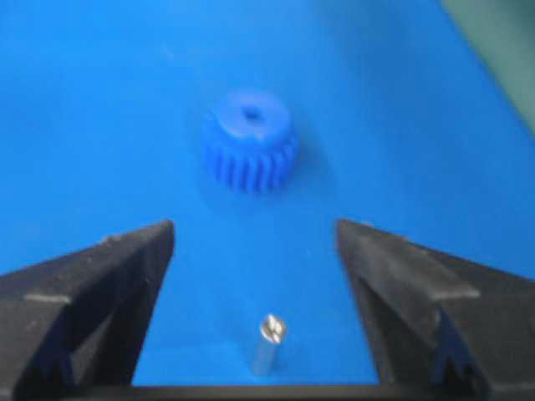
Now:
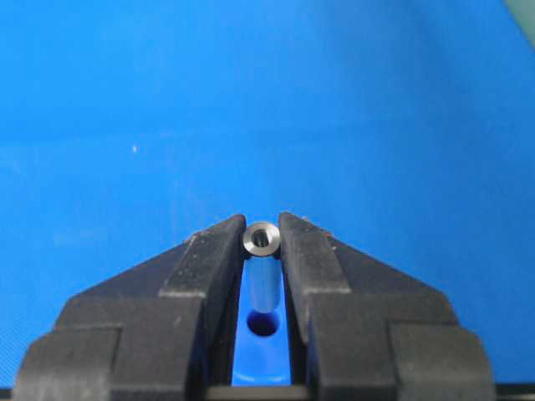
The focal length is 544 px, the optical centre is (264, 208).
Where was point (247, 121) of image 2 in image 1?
[244, 37]
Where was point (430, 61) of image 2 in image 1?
[375, 14]
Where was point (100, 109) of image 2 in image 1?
[141, 24]
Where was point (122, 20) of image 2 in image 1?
out of view
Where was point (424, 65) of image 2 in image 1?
[370, 16]
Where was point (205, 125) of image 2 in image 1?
[214, 37]
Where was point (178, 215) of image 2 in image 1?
[194, 83]
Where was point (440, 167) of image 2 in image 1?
[377, 71]
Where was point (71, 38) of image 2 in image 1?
out of view
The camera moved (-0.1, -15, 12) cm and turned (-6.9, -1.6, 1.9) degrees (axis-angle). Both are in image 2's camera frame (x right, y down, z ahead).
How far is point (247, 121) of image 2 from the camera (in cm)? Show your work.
Same point in image 1: (244, 37)
Lens distortion: small
Without the rotation = (244, 37) rotated by (6.9, 1.6, -1.9) degrees = (252, -37)
Parallax in y = -37 - 121 = -158 px
Pixels from centre = -37 - 208 = -245 px
Depth = (focal length · move down - pixels from centre · move ahead) / parallax = (544 · (-15) - (-245) · 12) / (-158) = (-8160 - (-2940)) / (-158) = -5220 / (-158) = 33.0 cm
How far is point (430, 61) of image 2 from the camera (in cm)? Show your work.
Same point in image 1: (375, 14)
Lens distortion: small
Without the rotation = (375, 14) rotated by (6.9, 1.6, -1.9) degrees = (389, -69)
Parallax in y = -69 - 61 = -130 px
Pixels from centre = -69 - 208 = -277 px
Depth = (focal length · move down - pixels from centre · move ahead) / parallax = (544 · (-15) - (-277) · 12) / (-130) = (-8160 - (-3324)) / (-130) = -4836 / (-130) = 37.2 cm
